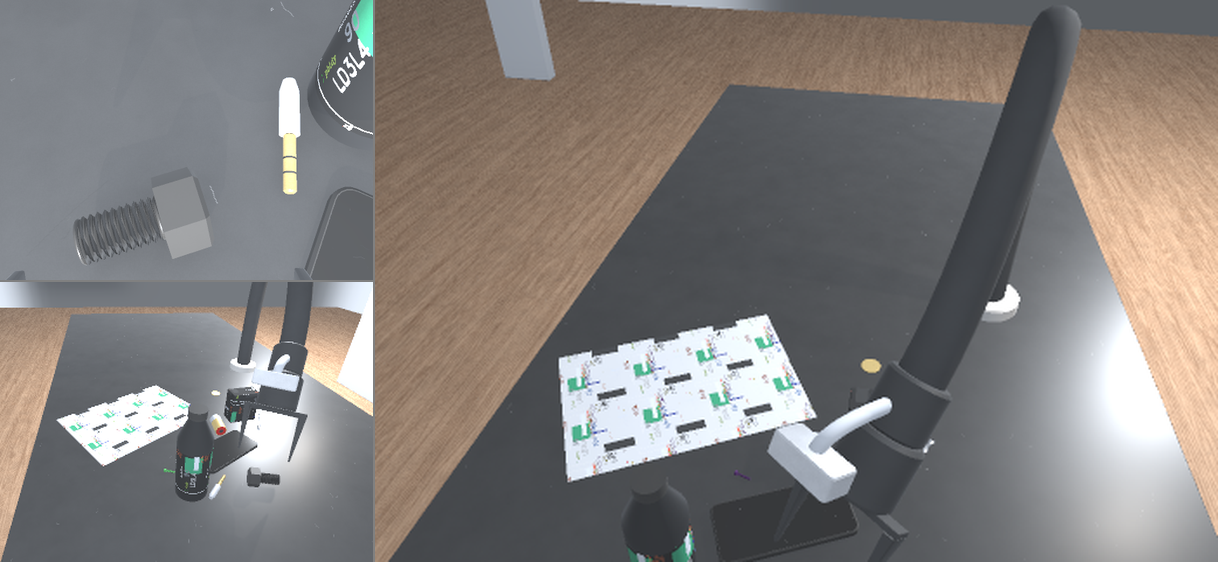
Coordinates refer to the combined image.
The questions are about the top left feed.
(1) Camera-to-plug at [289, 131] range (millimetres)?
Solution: 182
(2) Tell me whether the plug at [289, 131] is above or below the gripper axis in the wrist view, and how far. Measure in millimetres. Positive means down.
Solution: -26
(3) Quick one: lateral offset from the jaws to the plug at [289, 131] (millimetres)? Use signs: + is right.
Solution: +59
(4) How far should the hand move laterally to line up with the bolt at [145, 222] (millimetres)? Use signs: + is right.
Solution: -9
